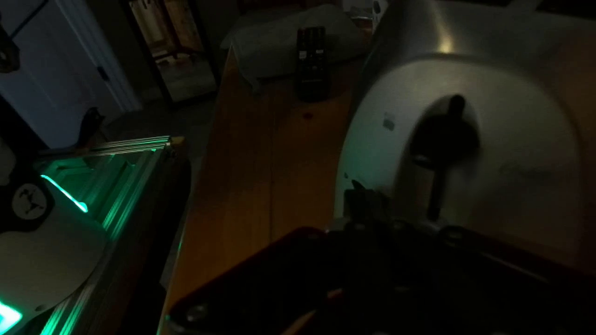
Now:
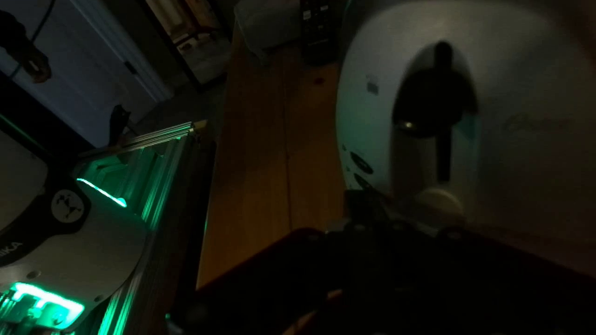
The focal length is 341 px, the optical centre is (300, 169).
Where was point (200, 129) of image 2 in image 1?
[176, 145]
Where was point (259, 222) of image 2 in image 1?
[239, 241]
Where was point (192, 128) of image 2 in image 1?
[168, 142]
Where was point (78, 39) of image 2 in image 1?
[52, 36]
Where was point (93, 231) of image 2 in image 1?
[52, 232]
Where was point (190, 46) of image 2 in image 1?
[167, 63]
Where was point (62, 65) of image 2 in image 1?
[29, 59]
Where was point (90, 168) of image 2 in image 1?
[50, 168]
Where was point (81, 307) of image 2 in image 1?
[18, 316]
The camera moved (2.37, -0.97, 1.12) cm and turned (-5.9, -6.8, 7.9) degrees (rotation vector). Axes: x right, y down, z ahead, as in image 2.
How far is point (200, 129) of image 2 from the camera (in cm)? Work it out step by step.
Same point in image 1: (176, 145)
Lens distortion: small
Without the rotation = (176, 145) rotated by (5.9, 6.8, -7.9) degrees = (215, 125)
Disparity in x = 215 − 200 = 15 px
Pixels from centre = 215 − 300 = -85 px
Depth = (focal length × move right − pixels from centre × move ahead) / disparity = (341 × 2.37 − (-85) × 1.12) / 15 = (808.17 − (-95.2)) / 15 = 903.37 / 15 = 60.2 cm
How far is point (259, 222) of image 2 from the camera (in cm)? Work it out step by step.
Same point in image 1: (239, 241)
Lens distortion: small
Without the rotation = (239, 241) rotated by (5.9, 6.8, -7.9) degrees = (288, 209)
Disparity in x = 288 − 259 = 29 px
Pixels from centre = 288 − 300 = -12 px
Depth = (focal length × move right − pixels from centre × move ahead) / disparity = (341 × 2.37 − (-12) × 1.12) / 29 = (808.17 − (-13.44)) / 29 = 821.61 / 29 = 28.3 cm
